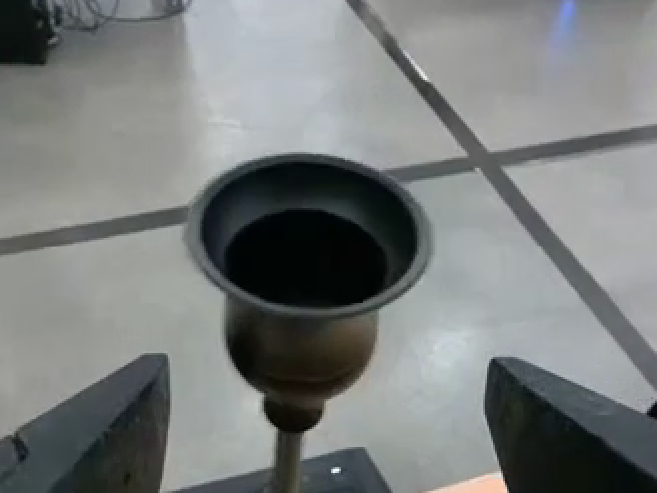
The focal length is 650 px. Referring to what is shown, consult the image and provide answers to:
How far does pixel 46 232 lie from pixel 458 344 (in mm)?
1144

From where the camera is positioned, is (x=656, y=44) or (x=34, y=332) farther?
(x=656, y=44)

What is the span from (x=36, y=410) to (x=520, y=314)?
3.892 ft

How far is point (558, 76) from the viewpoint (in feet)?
8.400

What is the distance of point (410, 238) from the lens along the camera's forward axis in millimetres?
92

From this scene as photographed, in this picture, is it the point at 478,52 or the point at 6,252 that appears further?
the point at 478,52

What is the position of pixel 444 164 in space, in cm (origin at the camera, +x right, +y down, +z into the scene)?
(36.1, -25.6, 210.9)

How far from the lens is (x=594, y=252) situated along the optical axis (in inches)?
73.55

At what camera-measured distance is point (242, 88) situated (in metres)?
2.349

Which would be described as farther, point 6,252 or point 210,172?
point 210,172

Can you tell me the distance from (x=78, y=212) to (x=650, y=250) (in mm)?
1623

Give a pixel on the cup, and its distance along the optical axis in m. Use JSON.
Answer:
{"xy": [308, 254], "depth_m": 0.099}

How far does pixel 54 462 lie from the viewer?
66mm

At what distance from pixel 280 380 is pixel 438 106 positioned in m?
2.342

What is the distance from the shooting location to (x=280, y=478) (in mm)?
134

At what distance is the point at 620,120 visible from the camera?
2371mm

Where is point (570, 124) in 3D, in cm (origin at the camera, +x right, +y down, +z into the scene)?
(82.5, -41.5, 233.1)

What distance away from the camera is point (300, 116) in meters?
2.251
